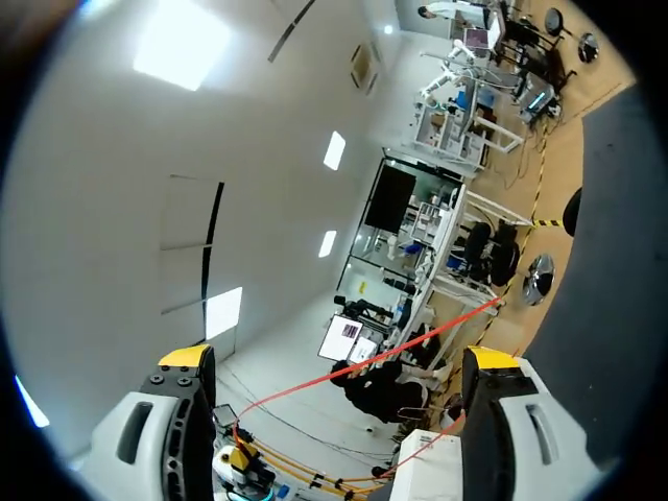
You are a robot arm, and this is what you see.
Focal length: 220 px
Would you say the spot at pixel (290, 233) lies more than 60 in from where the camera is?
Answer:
yep
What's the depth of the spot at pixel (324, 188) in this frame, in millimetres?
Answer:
3546 mm
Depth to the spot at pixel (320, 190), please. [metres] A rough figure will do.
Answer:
3.49 m
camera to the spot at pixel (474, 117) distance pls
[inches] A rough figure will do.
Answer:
71 in
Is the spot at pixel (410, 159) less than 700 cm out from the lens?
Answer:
yep
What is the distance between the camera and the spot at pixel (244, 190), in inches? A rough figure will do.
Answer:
79 in
